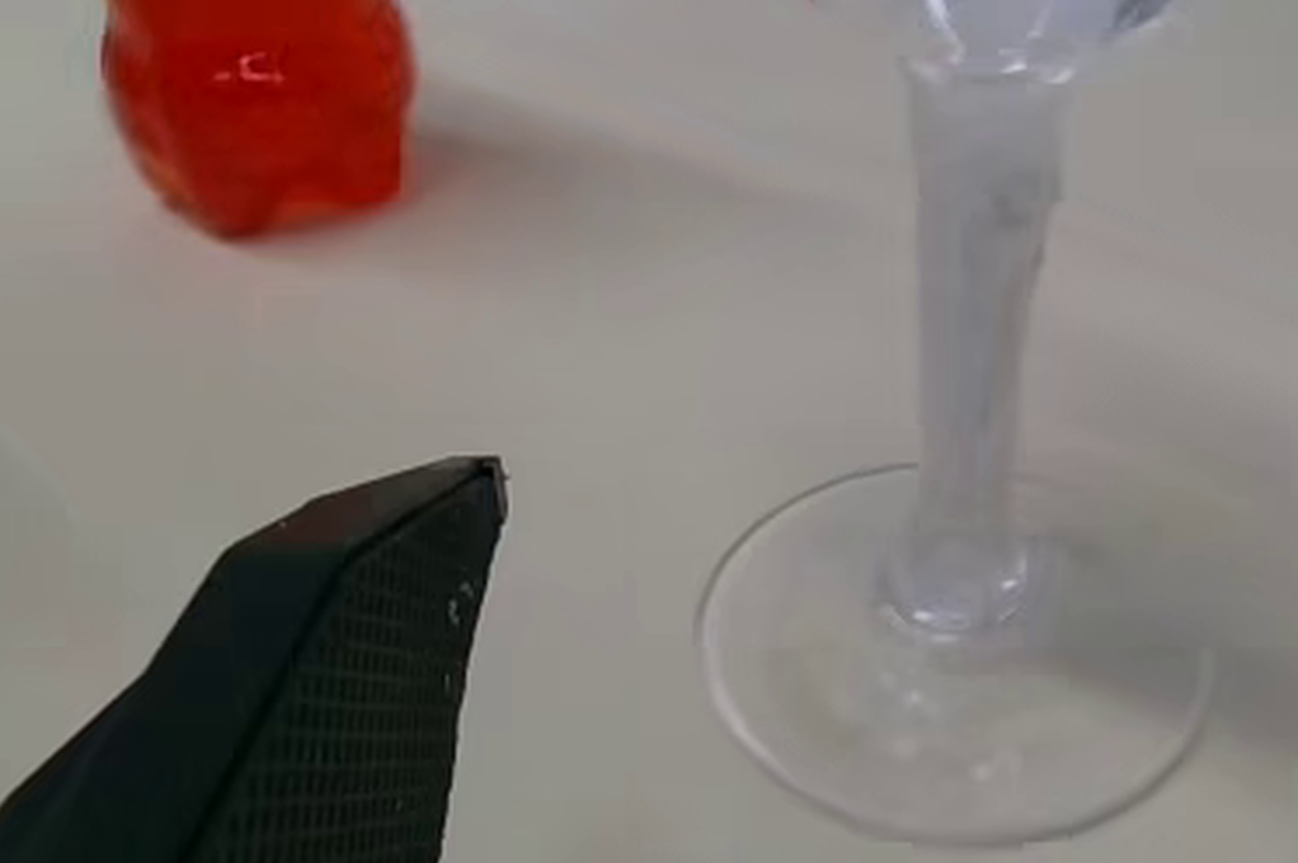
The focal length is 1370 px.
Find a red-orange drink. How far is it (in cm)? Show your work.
Location: (255, 46)
Endpoints: (106, 65), (395, 0)
Size in the image = sqrt((395 - 106)^2 + (65 - 0)^2) = 296 px
Actual size: about 6.0 cm
Depth = focal length * actual size / size in the image = 1370 * 6.0 / 296 = 27.8 cm
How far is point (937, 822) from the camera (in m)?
0.172
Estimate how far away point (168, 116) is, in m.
0.279
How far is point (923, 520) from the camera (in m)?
0.203
